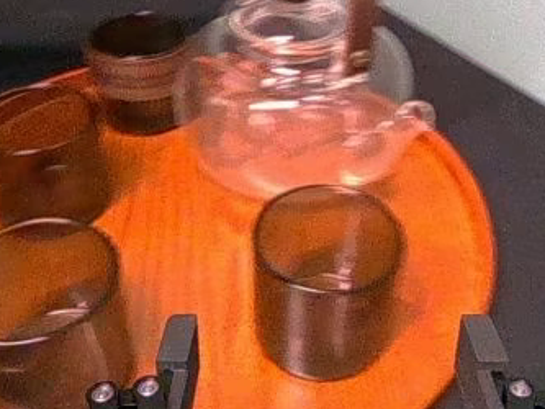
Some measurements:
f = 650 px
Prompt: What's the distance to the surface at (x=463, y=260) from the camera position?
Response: Looks like 345 mm.

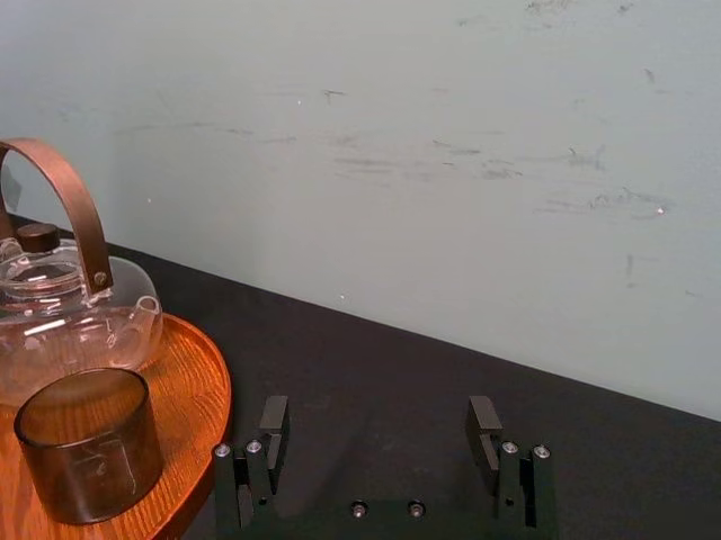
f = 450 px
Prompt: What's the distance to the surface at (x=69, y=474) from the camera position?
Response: Looks like 225 mm.

